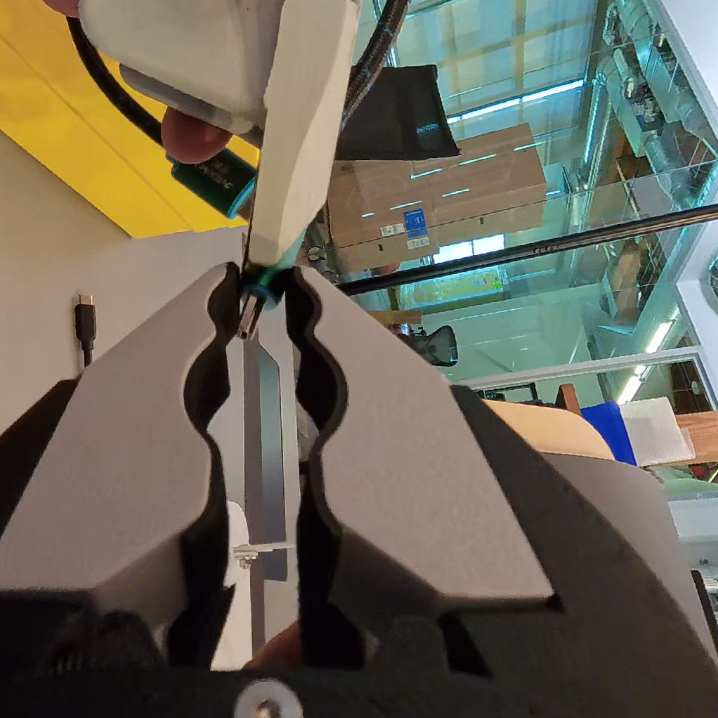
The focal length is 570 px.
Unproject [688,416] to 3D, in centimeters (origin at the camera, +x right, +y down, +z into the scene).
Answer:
(137.5, 23.5, 276.5)

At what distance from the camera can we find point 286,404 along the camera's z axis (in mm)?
734

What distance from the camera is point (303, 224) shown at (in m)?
0.13

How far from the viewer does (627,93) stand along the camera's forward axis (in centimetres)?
526.5

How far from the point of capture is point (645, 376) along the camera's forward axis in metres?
4.69

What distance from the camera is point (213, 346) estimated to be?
100 mm

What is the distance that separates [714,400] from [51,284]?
173.75 inches

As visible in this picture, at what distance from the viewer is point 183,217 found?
37.5 centimetres

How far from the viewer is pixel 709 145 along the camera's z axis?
3.93 meters

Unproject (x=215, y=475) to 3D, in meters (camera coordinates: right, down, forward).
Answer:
(-0.021, 0.016, 0.077)

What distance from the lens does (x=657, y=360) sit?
419.7cm

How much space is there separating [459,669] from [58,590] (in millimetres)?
45

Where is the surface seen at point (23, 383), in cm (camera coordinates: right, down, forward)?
(-17.8, 1.2, 27.1)

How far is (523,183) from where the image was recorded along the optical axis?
3875 mm
